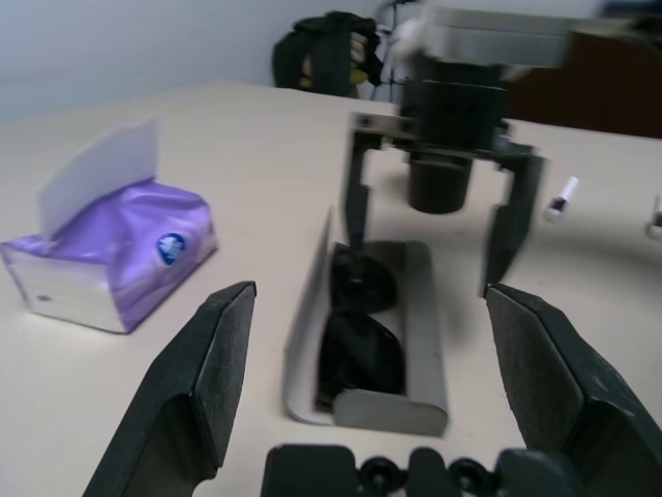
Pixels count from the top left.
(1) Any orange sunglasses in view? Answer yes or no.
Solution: No
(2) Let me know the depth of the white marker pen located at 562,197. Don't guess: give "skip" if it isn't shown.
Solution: About 41.1 centimetres
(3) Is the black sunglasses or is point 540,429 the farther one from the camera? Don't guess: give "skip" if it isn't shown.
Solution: The black sunglasses
